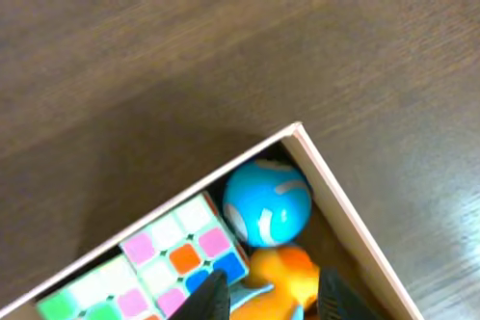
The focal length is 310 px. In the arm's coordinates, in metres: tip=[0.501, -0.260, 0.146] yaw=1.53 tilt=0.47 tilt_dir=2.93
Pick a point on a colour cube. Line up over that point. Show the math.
Colour cube: pixel (184, 246)
Spot straight below the gripper: (261, 231)
Offset right in the image ≈ -0.046 m
Offset up in the image ≈ -0.009 m
Image right, in the arm's axes = (cos(yaw), sin(yaw)) = (cos(1.53), sin(1.53)) = (0.041, 0.999)
Image up, in the arm's axes = (-sin(yaw), cos(yaw)) = (-0.999, 0.041)
Move = offset right × image right + offset up × image up = -0.046 × (0.041, 0.999) + (-0.009) × (-0.999, 0.041) = (0.007, -0.046) m
Target = tip + move = (0.501, -0.260) + (0.007, -0.046) = (0.508, -0.306) m
Length of the move = √(0.007² + (-0.046)²) = 0.047 m
Lined up already (within 0.02 m)? 0.047 ≥ 0.02, so no
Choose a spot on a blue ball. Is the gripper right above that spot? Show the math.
Blue ball: pixel (268, 199)
Spot straight below the gripper: (261, 231)
Offset right in the image ≈ 0.003 m
Offset up in the image ≈ 0.020 m
Image right, in the arm's axes = (cos(yaw), sin(yaw)) = (cos(1.53), sin(1.53)) = (0.041, 0.999)
Image up, in the arm's axes = (-sin(yaw), cos(yaw)) = (-0.999, 0.041)
Move = offset right × image right + offset up × image up = 0.003 × (0.041, 0.999) + 0.020 × (-0.999, 0.041) = (-0.020, 0.004) m
Target = tip + move = (0.501, -0.260) + (-0.020, 0.004) = (0.481, -0.256) m
Length of the move = √((-0.020)² + 0.004²) = 0.02040 m
Lined up (within 0.02 m)? 0.02040 ≥ 0.02, so no
